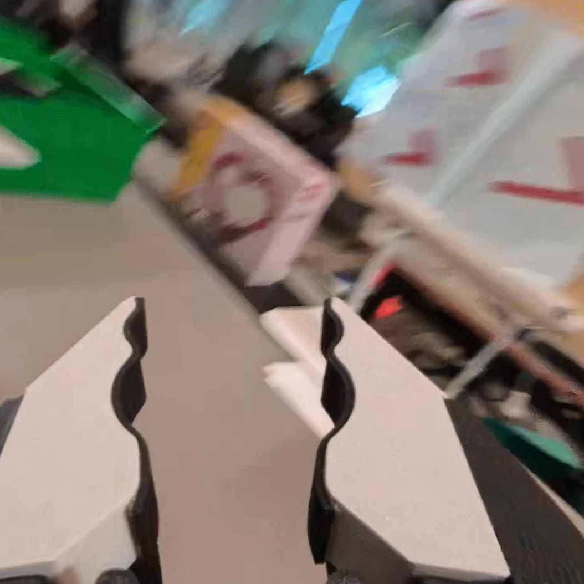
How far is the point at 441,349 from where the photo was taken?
112.64 inches

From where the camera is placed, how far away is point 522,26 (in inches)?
17.16

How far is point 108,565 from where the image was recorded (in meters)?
0.062

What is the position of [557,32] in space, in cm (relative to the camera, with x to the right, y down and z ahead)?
(20.9, -20.7, 42.4)

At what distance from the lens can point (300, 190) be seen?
50.4 cm

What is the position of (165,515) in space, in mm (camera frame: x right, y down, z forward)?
(-71, 124, 226)

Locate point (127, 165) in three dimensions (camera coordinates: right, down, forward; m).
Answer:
(-0.193, -0.142, 0.508)

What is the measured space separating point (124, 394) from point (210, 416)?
232 mm

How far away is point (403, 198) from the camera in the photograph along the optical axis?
44.2 centimetres

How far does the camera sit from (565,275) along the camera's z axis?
388mm

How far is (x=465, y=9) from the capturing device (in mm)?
474

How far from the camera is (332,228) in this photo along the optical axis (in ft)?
15.882

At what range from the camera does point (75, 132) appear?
0.435 meters
